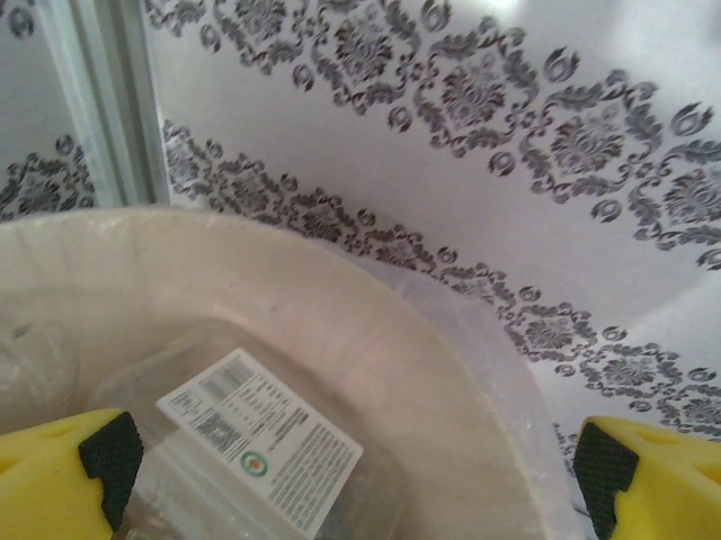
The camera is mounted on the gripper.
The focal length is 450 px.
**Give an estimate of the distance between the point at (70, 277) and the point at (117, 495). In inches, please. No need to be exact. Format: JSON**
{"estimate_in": 5}

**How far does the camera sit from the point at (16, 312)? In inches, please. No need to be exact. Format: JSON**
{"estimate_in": 7}

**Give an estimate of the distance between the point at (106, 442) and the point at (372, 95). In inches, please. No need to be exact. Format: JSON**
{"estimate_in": 8}

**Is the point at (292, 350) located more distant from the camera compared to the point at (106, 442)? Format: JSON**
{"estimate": true}

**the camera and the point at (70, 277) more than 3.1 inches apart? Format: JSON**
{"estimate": true}

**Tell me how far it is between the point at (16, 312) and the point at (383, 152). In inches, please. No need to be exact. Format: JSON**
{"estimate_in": 8}

